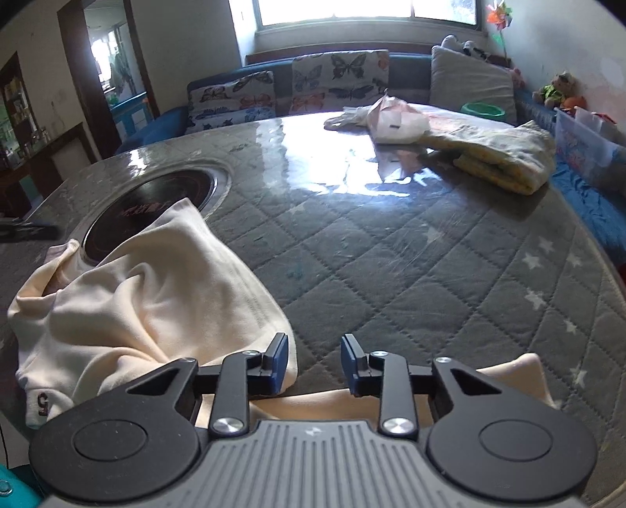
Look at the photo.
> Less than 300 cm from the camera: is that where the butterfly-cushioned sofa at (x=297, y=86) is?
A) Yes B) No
A
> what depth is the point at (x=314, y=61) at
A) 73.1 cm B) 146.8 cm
B
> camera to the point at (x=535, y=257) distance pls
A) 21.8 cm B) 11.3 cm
A
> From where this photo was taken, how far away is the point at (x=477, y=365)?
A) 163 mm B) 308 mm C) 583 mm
A
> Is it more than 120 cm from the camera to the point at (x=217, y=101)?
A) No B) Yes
B
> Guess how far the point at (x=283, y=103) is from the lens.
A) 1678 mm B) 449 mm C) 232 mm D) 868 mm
A
